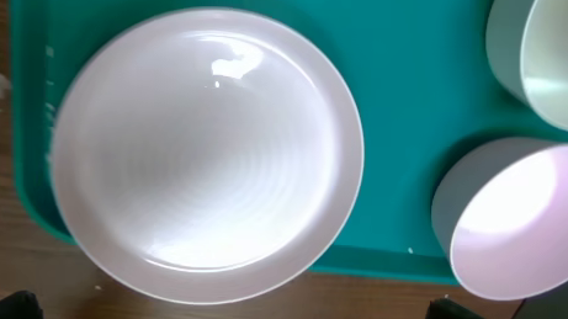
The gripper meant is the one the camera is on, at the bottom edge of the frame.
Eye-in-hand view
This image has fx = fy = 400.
How far ahead of the fingertips, along the gripper's axis, is the large white plate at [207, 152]? Answer in millimeters. Just the number.
166
Sideways adjustment for the large white plate? Answer in millimeters. Just the number. Positive means right.
-17
